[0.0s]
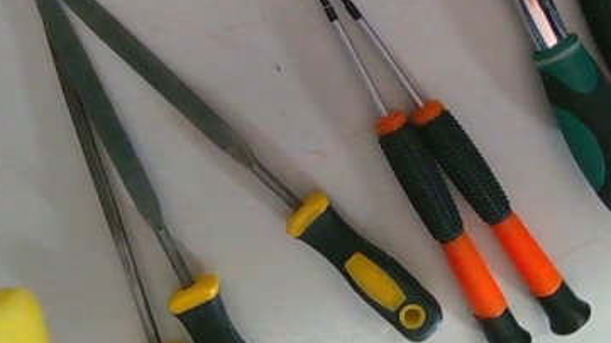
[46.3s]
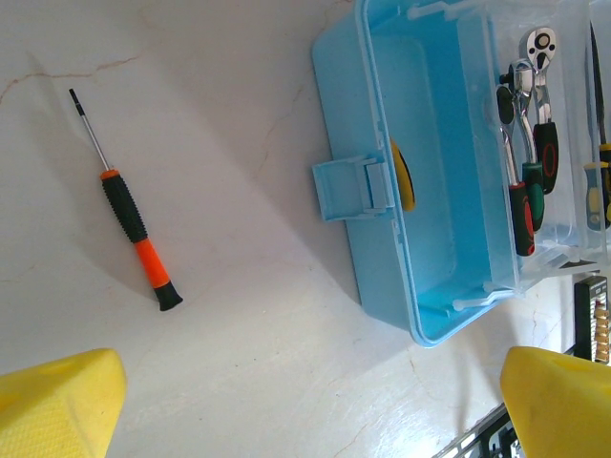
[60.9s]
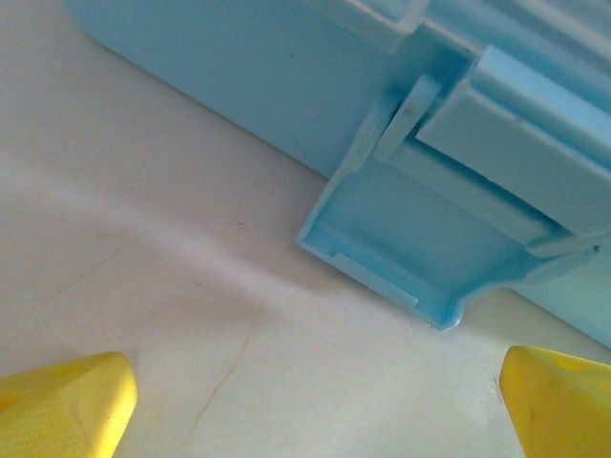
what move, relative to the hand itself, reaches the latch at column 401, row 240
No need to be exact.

Travel 2 cm right, 3 cm up and 2 cm forward.

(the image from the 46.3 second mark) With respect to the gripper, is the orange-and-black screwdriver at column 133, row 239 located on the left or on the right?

I'm going with left.

